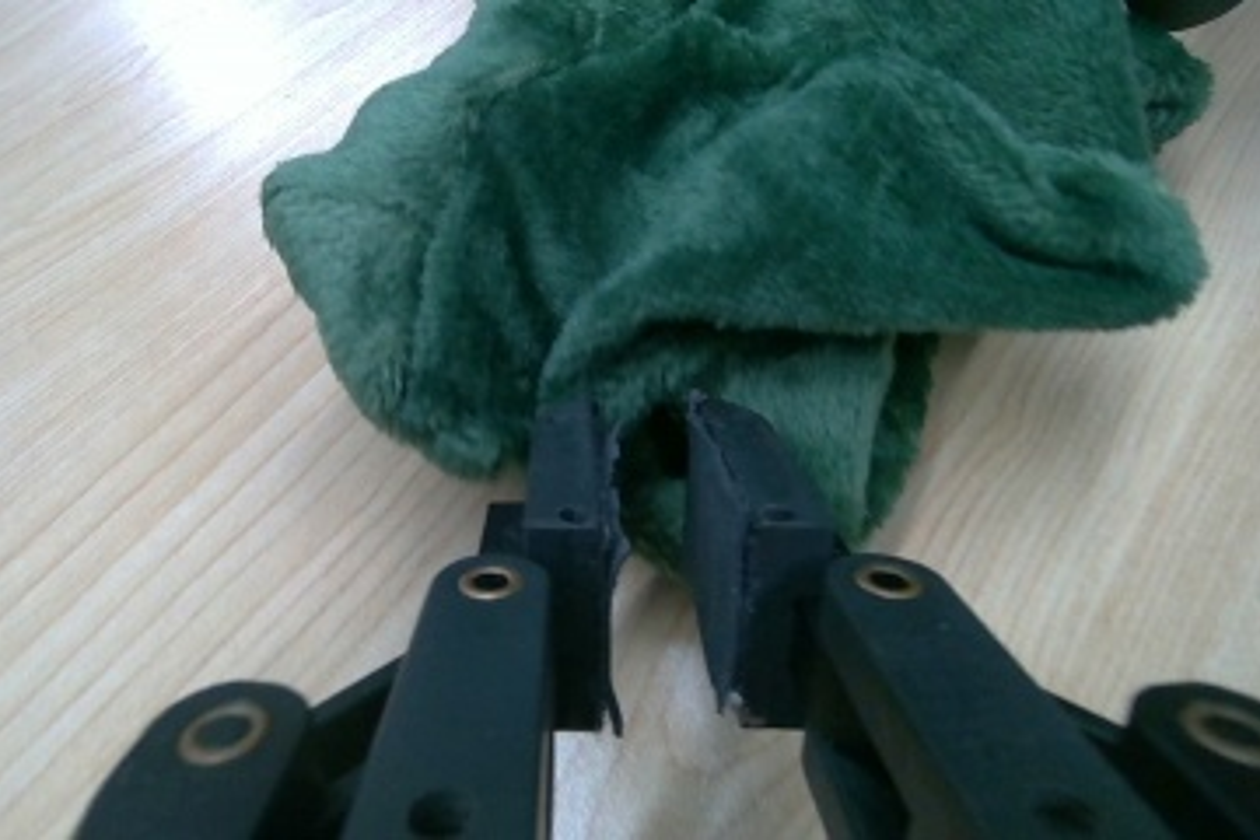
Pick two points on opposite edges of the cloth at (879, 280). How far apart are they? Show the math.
Physical size ≈ 12.9 cm
Edge pixels: (295, 280), (1198, 280)
Apparent size = 1198 − 295 = 903 px
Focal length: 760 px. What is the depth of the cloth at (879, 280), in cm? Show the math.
Distance from the camera = focal length × physical size / apparent size = 760 × 12.9 / 903 = 10.9 cm
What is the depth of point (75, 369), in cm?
18.5
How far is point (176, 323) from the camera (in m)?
0.188
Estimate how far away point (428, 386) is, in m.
0.111
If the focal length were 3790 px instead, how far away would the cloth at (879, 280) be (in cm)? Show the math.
Distance from the camera = focal length × physical size / apparent size = 3790 × 12.9 / 903 = 54.1 cm
